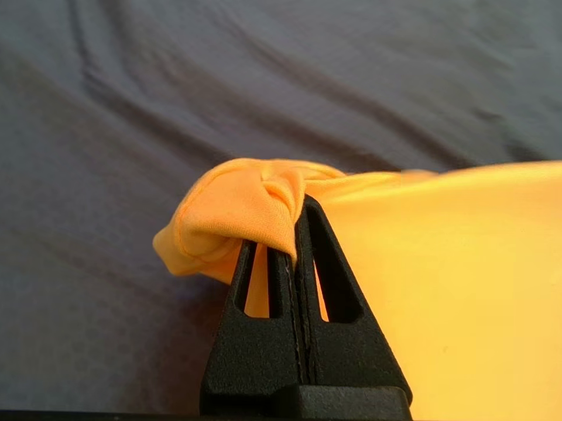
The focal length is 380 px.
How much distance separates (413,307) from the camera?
0.689 ft

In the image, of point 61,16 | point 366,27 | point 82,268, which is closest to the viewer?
point 82,268

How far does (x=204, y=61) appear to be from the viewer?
27.5 cm

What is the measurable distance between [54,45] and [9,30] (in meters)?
0.025

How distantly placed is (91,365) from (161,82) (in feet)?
0.589

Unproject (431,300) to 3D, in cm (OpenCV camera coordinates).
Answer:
(8.2, 5.0, 21.5)

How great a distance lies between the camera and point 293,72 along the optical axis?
306 mm

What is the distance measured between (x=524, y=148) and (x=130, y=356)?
1.409ft

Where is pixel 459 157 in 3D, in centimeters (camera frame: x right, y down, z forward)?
(15.9, -4.8, 35.4)

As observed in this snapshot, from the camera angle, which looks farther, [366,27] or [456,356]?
[366,27]

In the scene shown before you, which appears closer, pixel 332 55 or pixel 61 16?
pixel 61 16

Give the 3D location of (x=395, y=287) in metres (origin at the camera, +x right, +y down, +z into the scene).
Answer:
(0.060, 0.041, 0.206)

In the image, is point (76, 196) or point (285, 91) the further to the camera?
point (285, 91)

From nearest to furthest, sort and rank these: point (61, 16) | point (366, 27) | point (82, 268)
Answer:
point (82, 268) < point (61, 16) < point (366, 27)

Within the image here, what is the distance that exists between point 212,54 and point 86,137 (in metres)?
0.117

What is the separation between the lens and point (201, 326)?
19.9 cm

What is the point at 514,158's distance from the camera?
0.403 meters

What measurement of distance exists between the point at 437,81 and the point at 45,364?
39.8cm

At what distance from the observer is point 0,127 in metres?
0.195

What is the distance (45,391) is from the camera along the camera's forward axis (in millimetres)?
157

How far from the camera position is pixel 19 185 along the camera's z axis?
0.614 ft

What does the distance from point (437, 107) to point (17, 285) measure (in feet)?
1.190

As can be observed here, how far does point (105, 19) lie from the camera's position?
0.253 m
